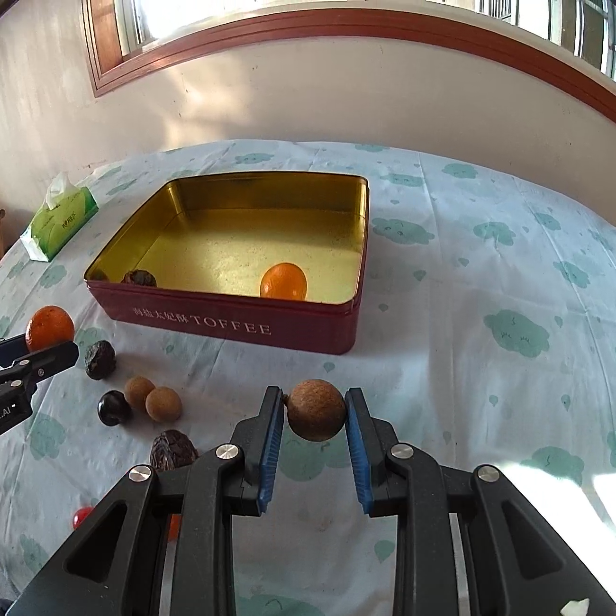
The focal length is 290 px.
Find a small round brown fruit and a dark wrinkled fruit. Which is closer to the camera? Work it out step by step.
Small round brown fruit: at (315, 405), depth ≈ 10.6 cm
Dark wrinkled fruit: at (100, 356), depth ≈ 18.0 cm
Comparison: 10.6 < 18.0
Answer: small round brown fruit
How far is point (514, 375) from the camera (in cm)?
18.1
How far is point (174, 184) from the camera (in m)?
0.294
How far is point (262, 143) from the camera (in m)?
0.456
